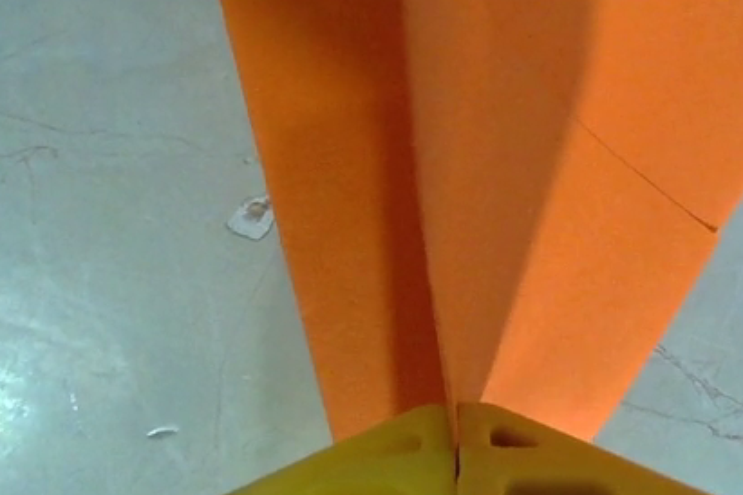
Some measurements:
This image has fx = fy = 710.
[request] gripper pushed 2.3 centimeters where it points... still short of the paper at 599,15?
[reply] yes
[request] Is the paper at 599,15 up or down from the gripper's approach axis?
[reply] up
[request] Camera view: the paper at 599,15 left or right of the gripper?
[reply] right
